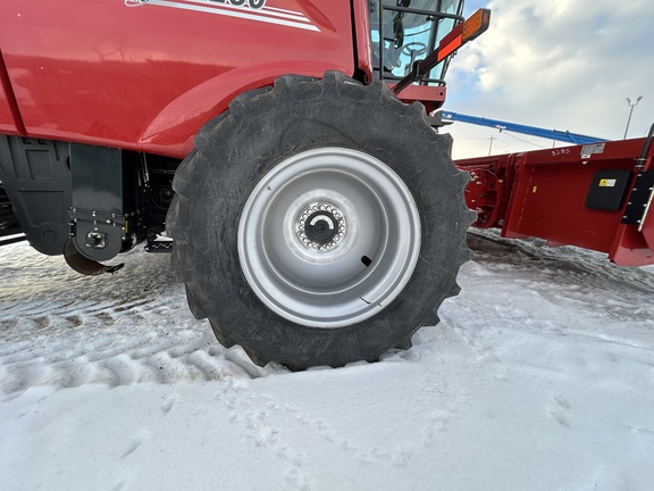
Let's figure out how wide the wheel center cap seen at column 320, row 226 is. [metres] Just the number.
0.35
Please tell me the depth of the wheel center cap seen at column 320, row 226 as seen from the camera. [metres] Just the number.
2.58
